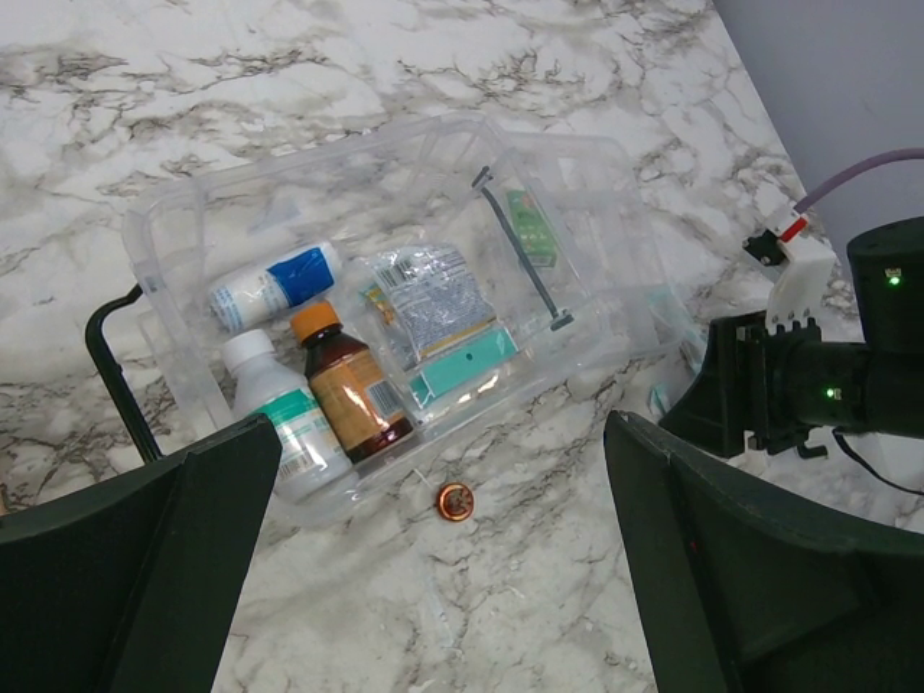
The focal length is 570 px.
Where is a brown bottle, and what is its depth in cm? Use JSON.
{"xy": [350, 387], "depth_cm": 33.6}
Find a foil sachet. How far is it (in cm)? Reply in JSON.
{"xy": [419, 296], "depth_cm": 37.0}
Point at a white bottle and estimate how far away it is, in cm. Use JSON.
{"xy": [282, 412], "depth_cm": 31.4}
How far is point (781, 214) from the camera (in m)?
0.369
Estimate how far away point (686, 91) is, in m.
0.625
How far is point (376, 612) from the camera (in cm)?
35.1
